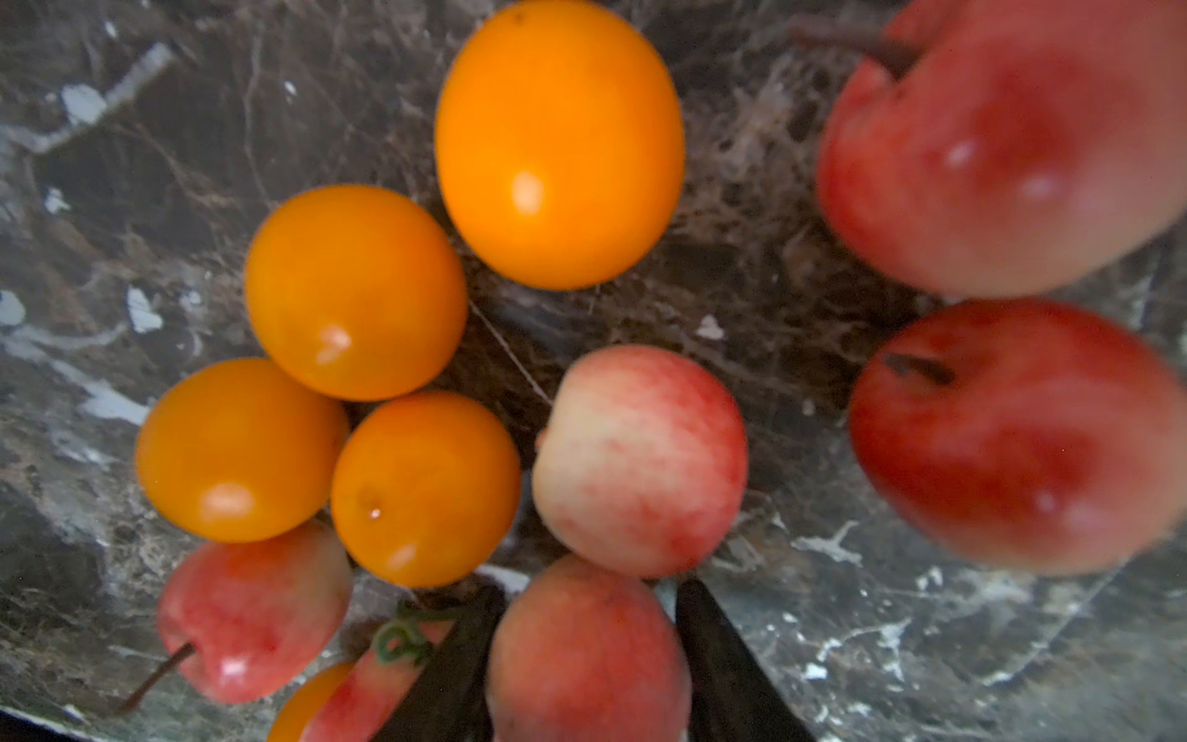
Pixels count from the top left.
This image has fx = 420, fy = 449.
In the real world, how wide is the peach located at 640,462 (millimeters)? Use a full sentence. The true width of the peach located at 640,462 is 29 mm.
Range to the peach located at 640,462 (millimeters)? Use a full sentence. From the viewpoint of this photo, the peach located at 640,462 is 55 mm away.
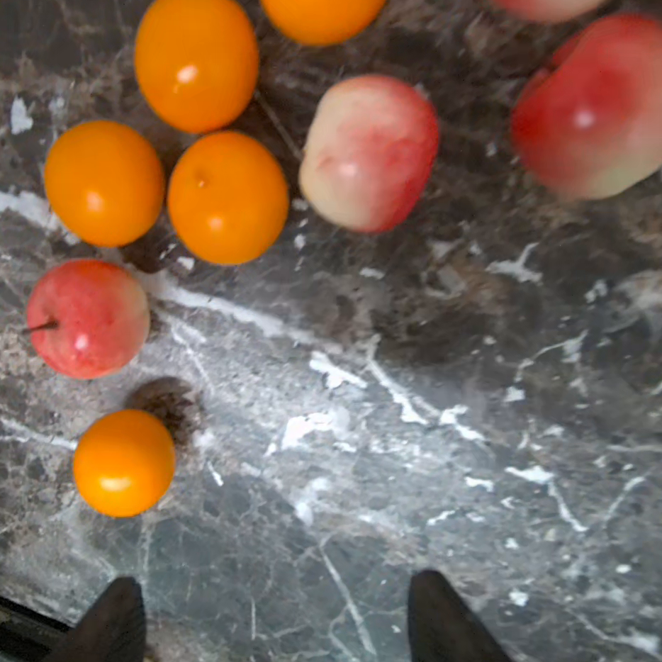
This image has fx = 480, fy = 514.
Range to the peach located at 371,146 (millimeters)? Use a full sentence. From the viewpoint of this photo, the peach located at 371,146 is 108 mm away.
